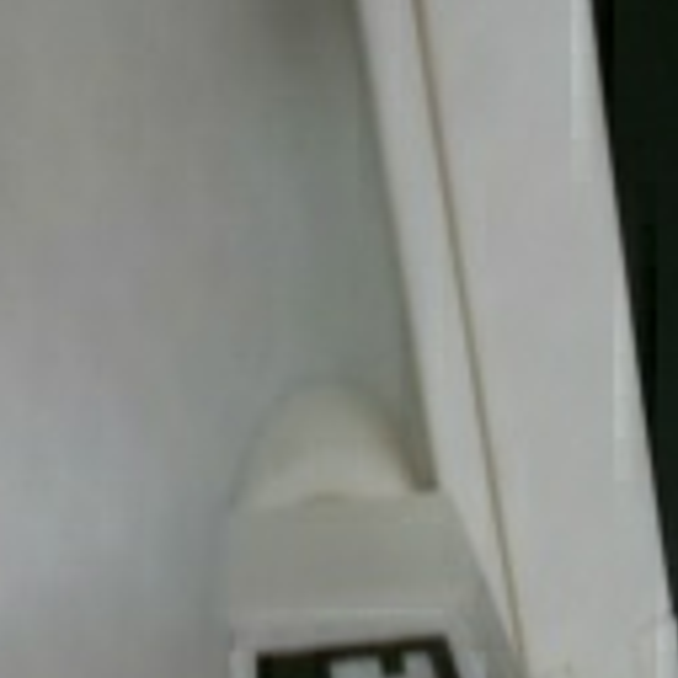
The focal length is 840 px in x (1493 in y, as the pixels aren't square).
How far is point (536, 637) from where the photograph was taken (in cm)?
12.1

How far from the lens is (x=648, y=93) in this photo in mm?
140

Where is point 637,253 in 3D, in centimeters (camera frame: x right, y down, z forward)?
(5.0, -0.8, 14.3)

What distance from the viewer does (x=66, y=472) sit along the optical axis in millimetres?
143

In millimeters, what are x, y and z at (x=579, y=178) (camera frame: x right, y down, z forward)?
(32, -12, 114)

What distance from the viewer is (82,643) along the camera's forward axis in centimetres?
14.7

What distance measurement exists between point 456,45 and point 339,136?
31 millimetres

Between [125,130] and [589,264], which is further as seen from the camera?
[125,130]

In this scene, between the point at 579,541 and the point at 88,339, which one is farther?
the point at 88,339

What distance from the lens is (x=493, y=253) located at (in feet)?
0.377

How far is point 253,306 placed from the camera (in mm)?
141

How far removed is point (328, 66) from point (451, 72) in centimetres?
3.1

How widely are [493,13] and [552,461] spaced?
0.117 feet

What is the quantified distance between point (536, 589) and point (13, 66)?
9.4 centimetres

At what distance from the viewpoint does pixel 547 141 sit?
0.372ft

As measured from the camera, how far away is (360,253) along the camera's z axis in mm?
141

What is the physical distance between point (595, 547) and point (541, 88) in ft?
0.122

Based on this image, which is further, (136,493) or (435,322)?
(136,493)

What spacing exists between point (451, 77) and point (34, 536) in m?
0.084

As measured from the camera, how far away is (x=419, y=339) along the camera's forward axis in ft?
0.381

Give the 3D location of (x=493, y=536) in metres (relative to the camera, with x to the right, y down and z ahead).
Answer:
(0.022, 0.016, 0.119)
